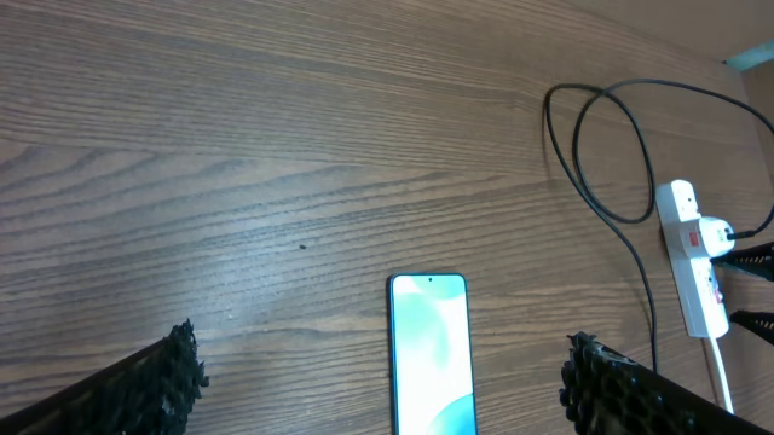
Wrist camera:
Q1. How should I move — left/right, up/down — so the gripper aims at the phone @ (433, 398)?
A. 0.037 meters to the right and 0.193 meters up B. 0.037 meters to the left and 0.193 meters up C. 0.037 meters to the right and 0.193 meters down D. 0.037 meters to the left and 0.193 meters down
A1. C

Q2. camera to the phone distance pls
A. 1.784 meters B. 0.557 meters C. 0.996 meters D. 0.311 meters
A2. D

